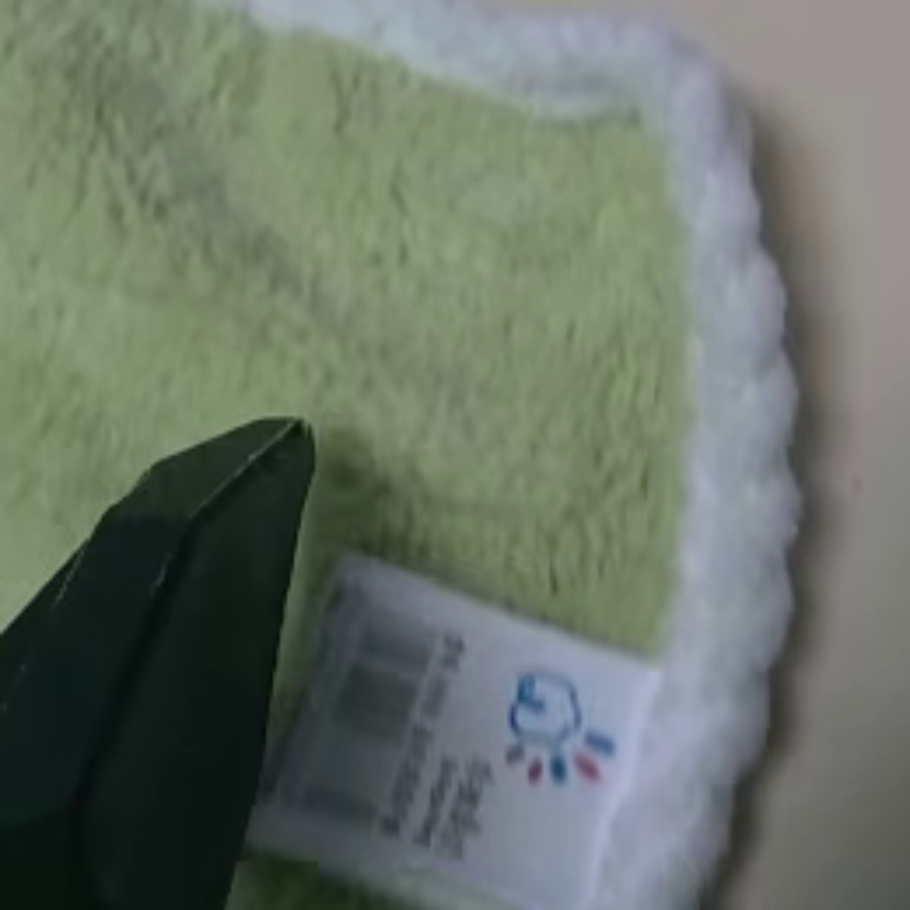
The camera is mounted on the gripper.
1. Determine whether the small white label at (456,743) is narrower than 20 mm.
(a) No (b) Yes
(a) No
2. Need depth of the small white label at (456,743) from the camera.
(a) 255 mm (b) 131 mm
(b) 131 mm
